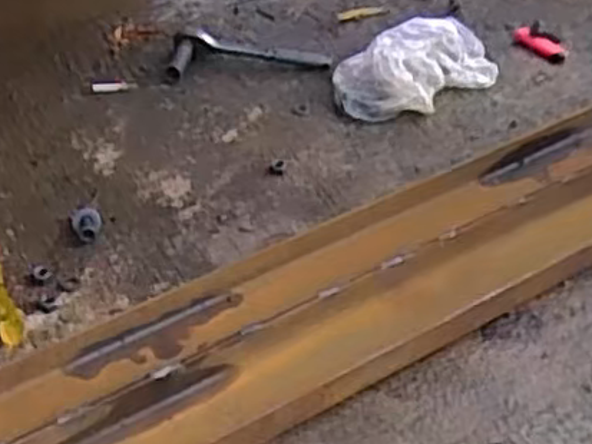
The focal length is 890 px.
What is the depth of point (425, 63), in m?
0.99
